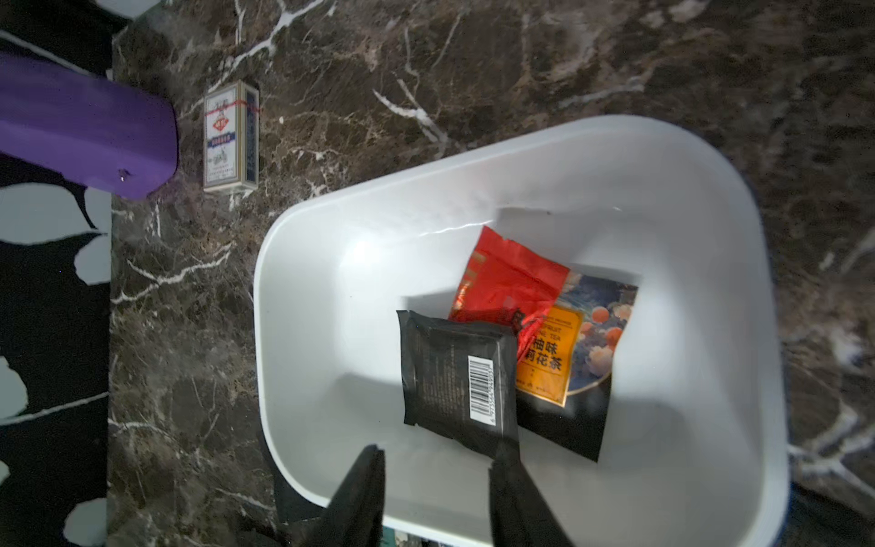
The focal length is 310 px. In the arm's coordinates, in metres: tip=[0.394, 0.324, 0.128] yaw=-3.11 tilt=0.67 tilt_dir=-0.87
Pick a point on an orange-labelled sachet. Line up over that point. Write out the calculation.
Orange-labelled sachet: pixel (549, 360)
Going straight down, the gripper lands at: (497, 388)
Error right in the image ≈ 0.024 m
Error up in the image ≈ 0.013 m
Image right, in the arm's axes = (cos(yaw), sin(yaw)) = (cos(-3.11), sin(-3.11)) = (-1.000, -0.032)
Image up, in the arm's axes = (-sin(yaw), cos(yaw)) = (0.032, -1.000)
Move = error right · image right + error up · image up = 0.024 · (-1.000, -0.032) + 0.013 · (0.032, -1.000) = (-0.024, -0.014) m
New position = tip + move = (0.394, 0.324) + (-0.024, -0.014) = (0.370, 0.310) m
Distance to move = √((-0.024)² + (-0.014)²) = 0.028 m
Already lined up (within 0.02 m)? 0.028 ≥ 0.02, so no
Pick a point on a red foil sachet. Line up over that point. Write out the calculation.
Red foil sachet: pixel (506, 279)
Going straight down, the gripper lands at: (497, 388)
Error right in the image ≈ 0.004 m
Error up in the image ≈ 0.054 m
Image right, in the arm's axes = (cos(yaw), sin(yaw)) = (cos(-3.11), sin(-3.11)) = (-1.000, -0.032)
Image up, in the arm's axes = (-sin(yaw), cos(yaw)) = (0.032, -1.000)
Move = error right · image right + error up · image up = 0.004 · (-1.000, -0.032) + 0.054 · (0.032, -1.000) = (-0.002, -0.054) m
New position = tip + move = (0.394, 0.324) + (-0.002, -0.054) = (0.392, 0.270) m
Distance to move = √((-0.002)² + (-0.054)²) = 0.054 m
Already lined up (within 0.02 m)? 0.054 ≥ 0.02, so no
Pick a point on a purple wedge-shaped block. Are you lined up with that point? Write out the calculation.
Purple wedge-shaped block: pixel (85, 132)
Going straight down, the gripper lands at: (497, 388)
Error right in the image ≈ -0.385 m
Error up in the image ≈ 0.187 m
Image right, in the arm's axes = (cos(yaw), sin(yaw)) = (cos(-3.11), sin(-3.11)) = (-1.000, -0.032)
Image up, in the arm's axes = (-sin(yaw), cos(yaw)) = (0.032, -1.000)
Move = error right · image right + error up · image up = -0.385 · (-1.000, -0.032) + 0.187 · (0.032, -1.000) = (0.391, -0.175) m
New position = tip + move = (0.394, 0.324) + (0.391, -0.175) = (0.785, 0.149) m
Distance to move = √(0.391² + (-0.175)²) = 0.428 m
Lined up (within 0.02 m)? 0.428 ≥ 0.02, so no
